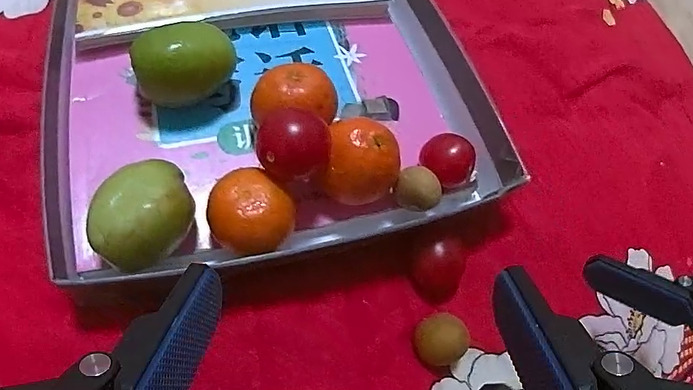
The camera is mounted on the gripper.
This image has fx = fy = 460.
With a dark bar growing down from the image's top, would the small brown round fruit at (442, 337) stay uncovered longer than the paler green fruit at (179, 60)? yes
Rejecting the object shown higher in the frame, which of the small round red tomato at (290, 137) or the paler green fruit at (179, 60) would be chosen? the small round red tomato
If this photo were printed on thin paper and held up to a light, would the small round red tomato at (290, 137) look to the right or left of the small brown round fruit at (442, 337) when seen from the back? right
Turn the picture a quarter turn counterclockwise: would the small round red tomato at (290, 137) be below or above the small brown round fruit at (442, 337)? below
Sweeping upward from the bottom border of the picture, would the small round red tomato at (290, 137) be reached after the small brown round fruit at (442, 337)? yes
